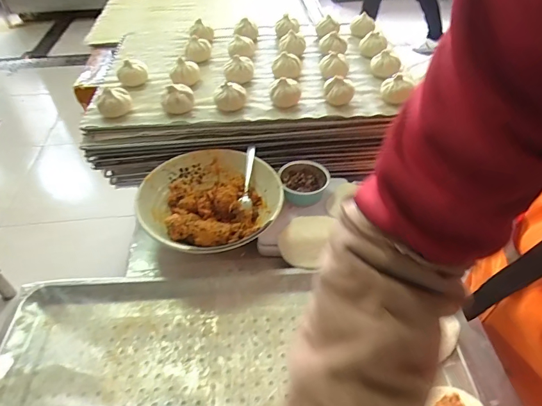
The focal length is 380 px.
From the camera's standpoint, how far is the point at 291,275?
55.9 cm

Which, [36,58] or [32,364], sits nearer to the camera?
[32,364]

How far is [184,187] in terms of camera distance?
0.644 meters

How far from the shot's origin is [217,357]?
1.603 feet

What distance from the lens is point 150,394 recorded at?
0.454m

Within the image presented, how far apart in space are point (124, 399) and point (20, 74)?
7.202 ft

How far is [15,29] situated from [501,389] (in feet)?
9.132

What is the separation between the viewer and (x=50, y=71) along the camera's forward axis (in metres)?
2.143

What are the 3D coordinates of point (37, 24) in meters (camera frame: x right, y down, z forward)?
(-1.355, -1.035, 2.223)

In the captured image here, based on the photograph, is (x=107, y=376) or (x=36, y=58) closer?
(x=107, y=376)

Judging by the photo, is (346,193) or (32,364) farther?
(346,193)

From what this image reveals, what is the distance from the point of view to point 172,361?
1.586 feet

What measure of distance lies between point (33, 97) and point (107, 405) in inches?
87.18

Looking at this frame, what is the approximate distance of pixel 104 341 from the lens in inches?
19.74

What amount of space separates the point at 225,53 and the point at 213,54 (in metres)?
0.028

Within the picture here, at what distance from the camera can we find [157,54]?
0.780 metres

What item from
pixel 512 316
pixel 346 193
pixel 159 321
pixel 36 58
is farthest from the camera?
pixel 36 58

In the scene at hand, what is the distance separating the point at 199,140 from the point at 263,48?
0.304 metres

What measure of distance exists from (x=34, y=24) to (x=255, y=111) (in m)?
2.229

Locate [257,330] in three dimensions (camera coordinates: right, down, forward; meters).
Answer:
(-0.018, 0.171, 0.514)

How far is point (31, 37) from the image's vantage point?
92.36 inches

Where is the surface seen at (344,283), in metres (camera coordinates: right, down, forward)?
(0.053, 0.058, 0.274)

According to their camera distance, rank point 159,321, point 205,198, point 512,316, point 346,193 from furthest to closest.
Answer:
point 346,193
point 205,198
point 159,321
point 512,316
